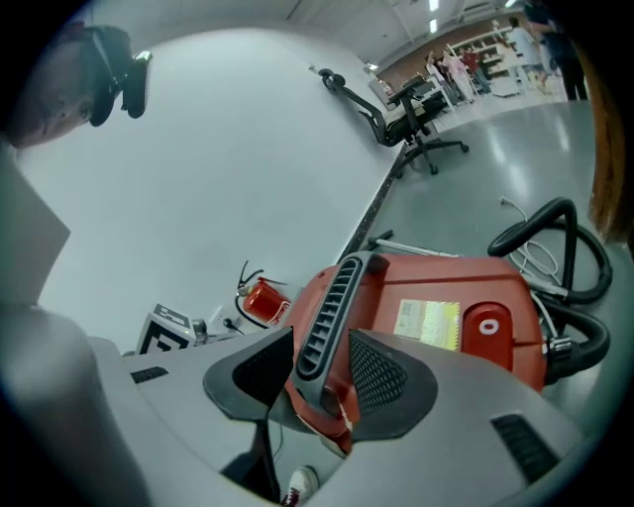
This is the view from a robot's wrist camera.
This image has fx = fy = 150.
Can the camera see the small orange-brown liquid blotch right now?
No

